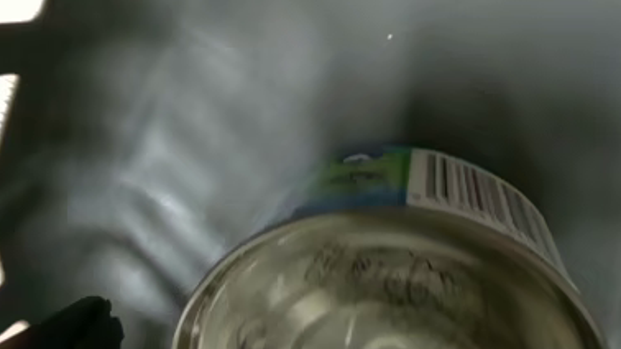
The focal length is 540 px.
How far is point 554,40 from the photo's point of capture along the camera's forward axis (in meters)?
0.11

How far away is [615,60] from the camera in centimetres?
11.2

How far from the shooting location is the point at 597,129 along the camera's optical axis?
11.9cm

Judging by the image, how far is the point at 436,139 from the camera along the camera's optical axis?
0.13m

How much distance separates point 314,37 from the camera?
0.13 meters

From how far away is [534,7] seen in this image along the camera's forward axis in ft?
0.37

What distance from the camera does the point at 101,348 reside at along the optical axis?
3.92 inches

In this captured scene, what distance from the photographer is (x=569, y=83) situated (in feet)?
0.38

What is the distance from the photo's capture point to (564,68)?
4.54 inches

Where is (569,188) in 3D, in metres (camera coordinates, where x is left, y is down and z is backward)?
(-0.064, 0.004, -0.125)
